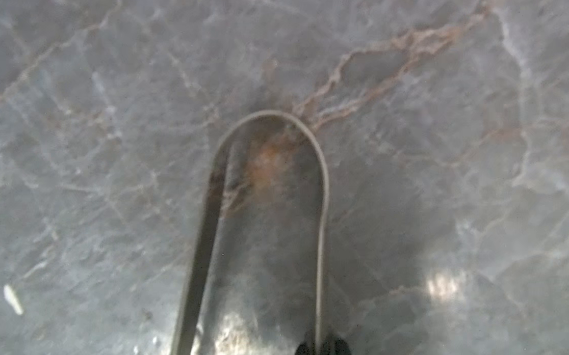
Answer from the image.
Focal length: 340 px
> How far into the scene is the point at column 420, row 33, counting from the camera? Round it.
approximately 8 cm
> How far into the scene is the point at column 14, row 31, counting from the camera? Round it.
approximately 9 cm
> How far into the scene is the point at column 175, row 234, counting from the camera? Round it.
approximately 10 cm
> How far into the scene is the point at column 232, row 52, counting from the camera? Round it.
approximately 8 cm
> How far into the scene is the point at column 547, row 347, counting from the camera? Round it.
approximately 9 cm
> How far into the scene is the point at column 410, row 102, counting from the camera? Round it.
approximately 8 cm
